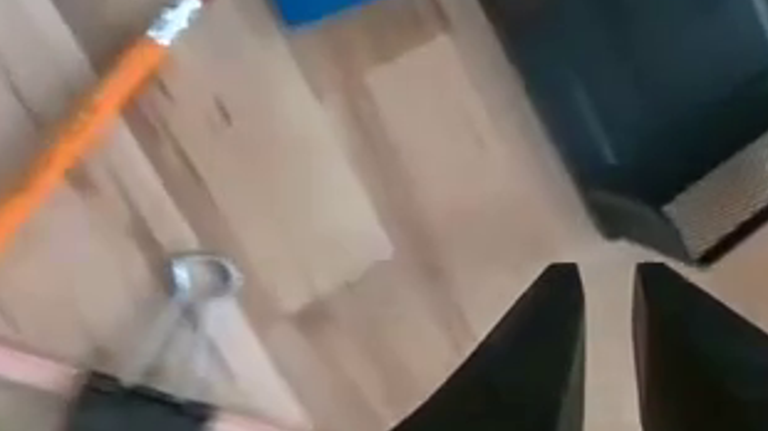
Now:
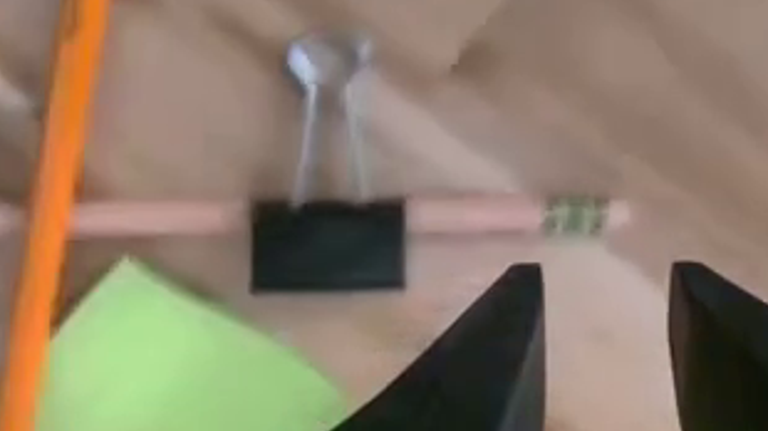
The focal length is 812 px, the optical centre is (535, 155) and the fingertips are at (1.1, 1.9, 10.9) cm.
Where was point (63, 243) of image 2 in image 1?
out of view
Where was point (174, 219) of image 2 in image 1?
[11, 365]
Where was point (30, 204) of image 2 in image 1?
out of view
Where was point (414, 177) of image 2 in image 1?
[231, 394]
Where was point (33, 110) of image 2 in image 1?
out of view
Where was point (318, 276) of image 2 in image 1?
out of view
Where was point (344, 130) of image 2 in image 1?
[191, 337]
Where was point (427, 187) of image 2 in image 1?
[237, 405]
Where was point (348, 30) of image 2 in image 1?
[228, 261]
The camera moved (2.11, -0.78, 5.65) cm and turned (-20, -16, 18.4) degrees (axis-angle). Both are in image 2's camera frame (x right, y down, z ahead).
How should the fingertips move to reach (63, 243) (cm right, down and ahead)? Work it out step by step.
Match in image 1: out of view, so can't triangulate
Estimated depth ≈ 16.5 cm
Right of the camera = (x − centre x) × depth / focal length = (63 − 535) × 16.5 / 812 = -9.6 cm
Down from the camera = (y − centre y) × depth / focal length = (243 − 155) × 16.5 / 812 = 1.8 cm
Offset = (right, down, depth) − fingertips = (-9.6, 1.8, 16.5) − (1.1, 1.9, 10.9) = (-10.7, -0.1, 5.6) cm
Is that point where the fingertips would close? no
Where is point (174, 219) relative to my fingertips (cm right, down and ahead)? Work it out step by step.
Match in image 1: (11, 365)
Lens distortion: small
Corrected for the turn = (11, 365) rotated by (20, 16, -18.4) degrees = (339, 169)
Disparity in x = 339 − 174 = 165 px
Pixels from centre = 339 − 535 = -196 px
Depth = (focal length × move right − pixels from centre × move ahead) / disparity = (812 × 2.11 − (-196) × 5.65) / 165 = (1713.32 − (-1107.4)) / 165 = 2820.72 / 165 = 17.1 cm
Right of the camera = (x − centre x) × depth / focal length = (174 − 535) × 17.1 / 812 = -7.6 cm
Down from the camera = (y − centre y) × depth / focal length = (219 − 155) × 17.1 / 812 = 1.3 cm
Offset = (right, down, depth) − fingertips = (-7.6, 1.3, 17.1) − (1.1, 1.9, 10.9) = (-8.7, -0.6, 6.2) cm
Is that point where the fingertips would close? no
